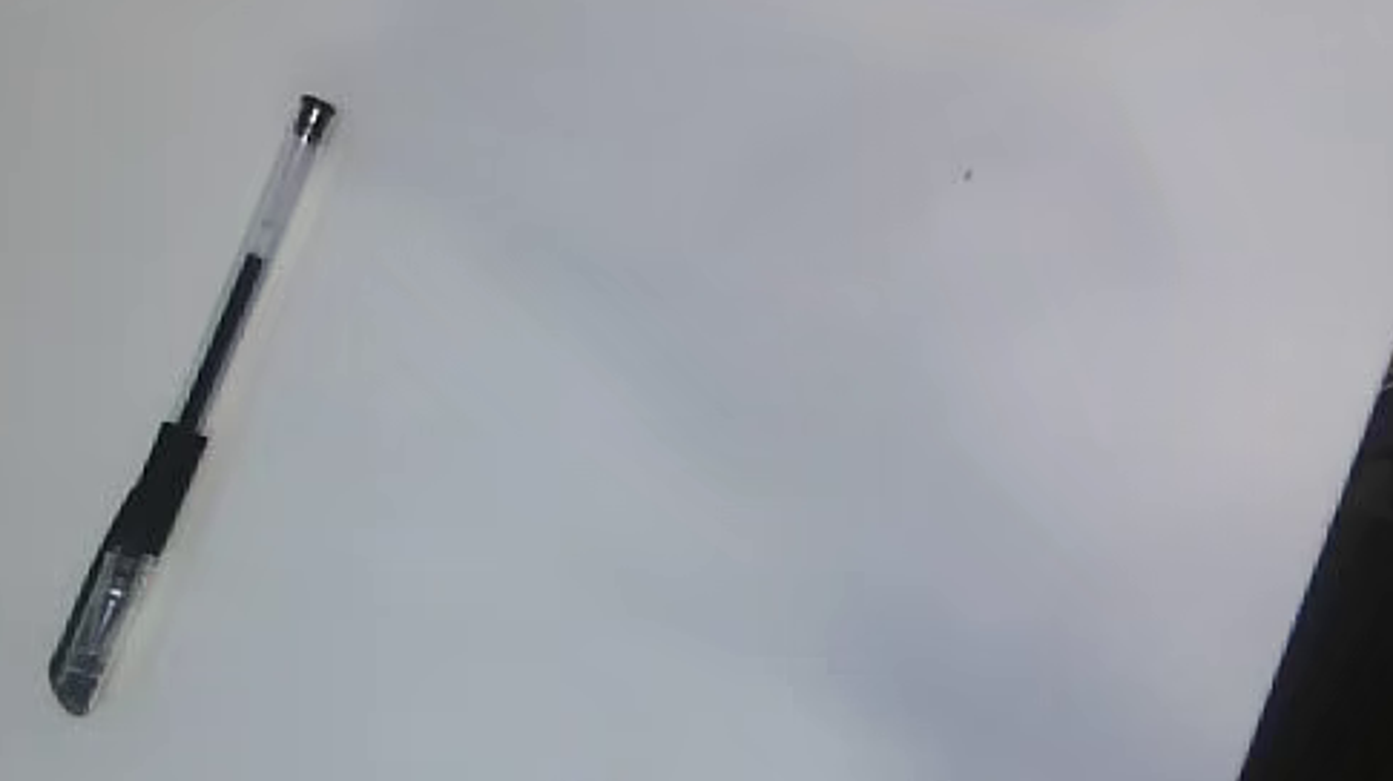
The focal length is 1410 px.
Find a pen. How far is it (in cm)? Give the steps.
Pixel: (147, 515)
Opposite edges: (60, 704), (330, 105)
Size in the image = √((330 - 60)² + (704 - 105)²) = 657 px
Actual size ≈ 15.0 cm
Depth = focal length · actual size / size in the image = 1410 · 15.0 / 657 = 32.2 cm
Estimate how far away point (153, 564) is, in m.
0.324
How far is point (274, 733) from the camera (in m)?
0.320
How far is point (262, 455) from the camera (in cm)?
32.7
